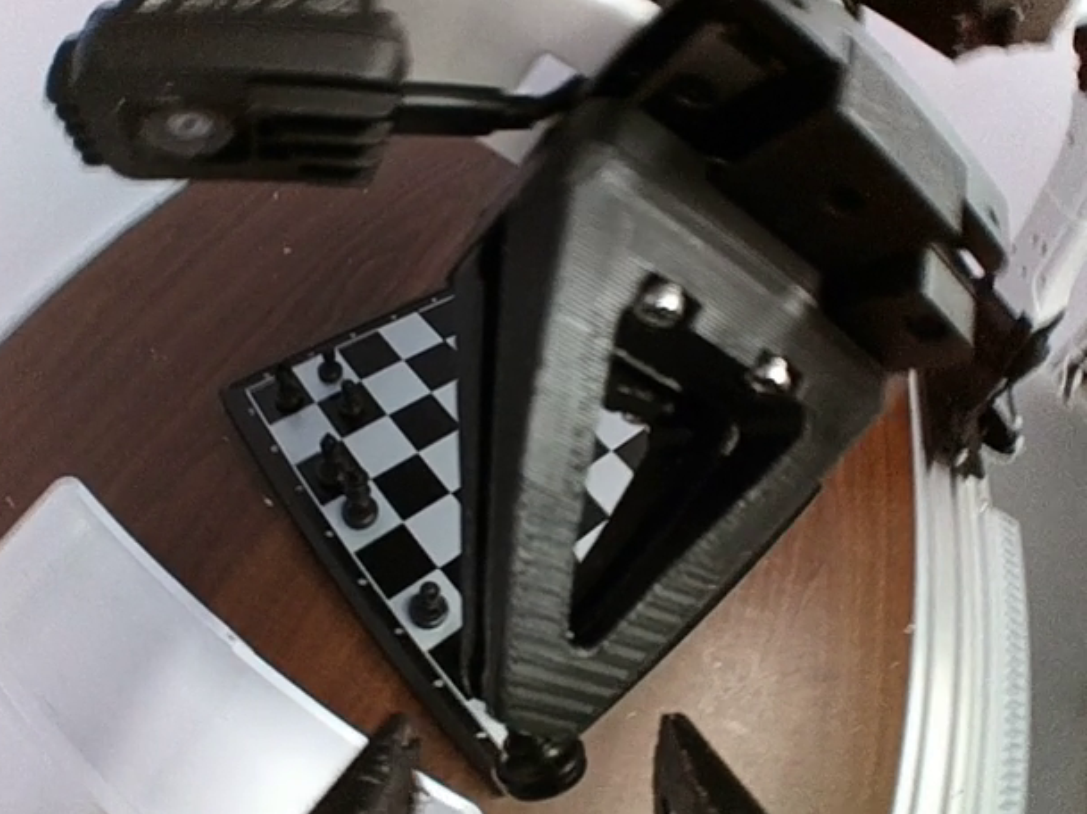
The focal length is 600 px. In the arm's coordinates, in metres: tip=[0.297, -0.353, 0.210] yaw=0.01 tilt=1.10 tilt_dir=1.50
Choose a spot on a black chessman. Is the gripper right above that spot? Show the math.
Black chessman: at (359, 511)
Spot straight below the gripper: (538, 742)
Error right in the picture ≈ -0.066 m
Error up in the picture ≈ 0.135 m
Picture right, in the arm's axes = (cos(yaw), sin(yaw)) = (cos(0.01), sin(0.01)) = (1.000, 0.010)
Picture up, in the arm's axes = (-sin(yaw), cos(yaw)) = (-0.010, 1.000)
Move = error right * picture right + error up * picture up = -0.066 * (1.000, 0.010) + 0.135 * (-0.010, 1.000) = (-0.067, 0.134) m
New position = tip + move = (0.297, -0.353) + (-0.067, 0.134) = (0.230, -0.219) m
Distance to move = sqrt((-0.067)^2 + 0.134^2) = 0.150 m
Lined up (within 0.02 m)? 0.150 >= 0.02, so no
